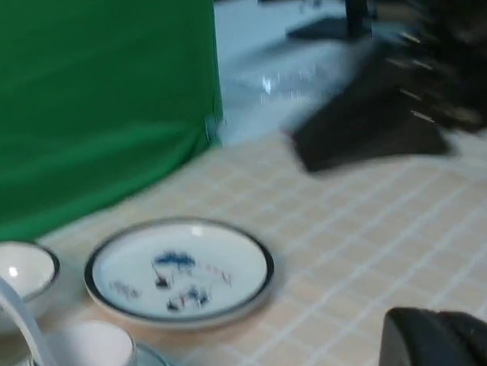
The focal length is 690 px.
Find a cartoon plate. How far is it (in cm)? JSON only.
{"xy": [181, 271], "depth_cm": 71.2}
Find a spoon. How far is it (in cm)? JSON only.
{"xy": [8, 298], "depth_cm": 44.4}
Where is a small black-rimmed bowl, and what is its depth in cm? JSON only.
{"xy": [21, 261], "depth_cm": 66.2}
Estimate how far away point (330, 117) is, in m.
0.350
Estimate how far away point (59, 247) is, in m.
0.775
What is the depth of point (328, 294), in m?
0.677
